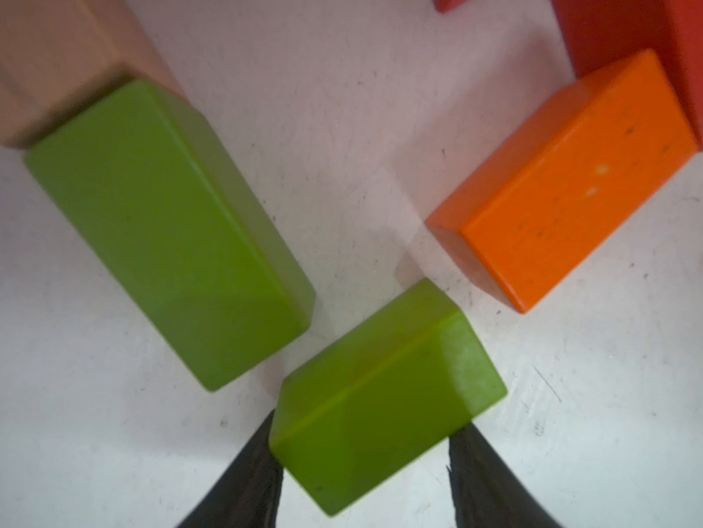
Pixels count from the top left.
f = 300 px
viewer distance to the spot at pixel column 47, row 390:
100 mm
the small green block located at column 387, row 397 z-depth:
79 mm
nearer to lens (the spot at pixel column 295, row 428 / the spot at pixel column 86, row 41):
the spot at pixel column 86, row 41
